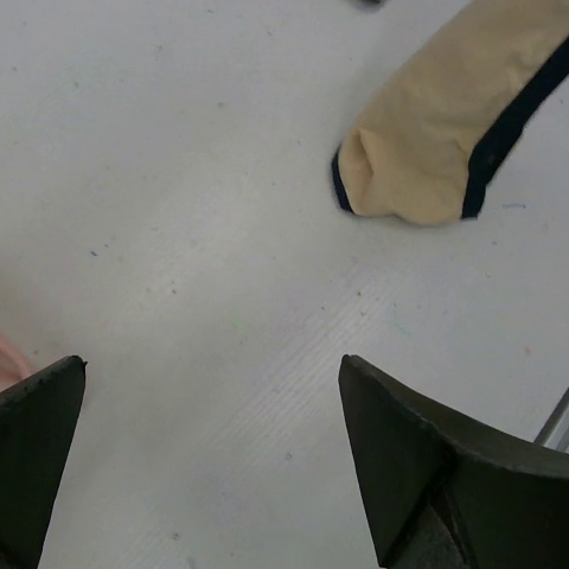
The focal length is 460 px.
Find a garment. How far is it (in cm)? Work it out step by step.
Location: (419, 159)
Opposite edges: (411, 58), (519, 135)
Apparent size = sqrt((519 - 411)^2 + (135 - 58)^2) = 133 px
Physical size ≈ 9.3 cm
Distance from the camera = focal length * physical size / apparent size = 460 * 9.3 / 133 = 32.2 cm
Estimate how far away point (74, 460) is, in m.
0.299
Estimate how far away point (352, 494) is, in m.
0.331
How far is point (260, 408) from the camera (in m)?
0.331
